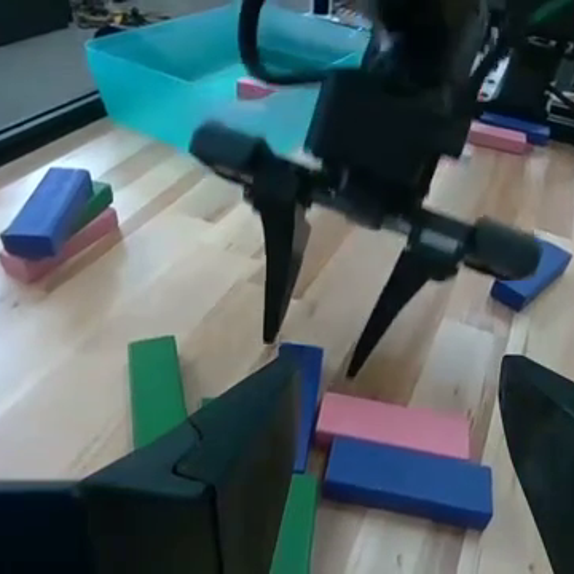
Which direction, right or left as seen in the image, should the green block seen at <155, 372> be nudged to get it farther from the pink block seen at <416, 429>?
left

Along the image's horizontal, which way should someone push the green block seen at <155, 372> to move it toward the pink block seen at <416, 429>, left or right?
right

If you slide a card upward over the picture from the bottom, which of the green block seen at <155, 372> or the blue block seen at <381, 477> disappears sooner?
the blue block

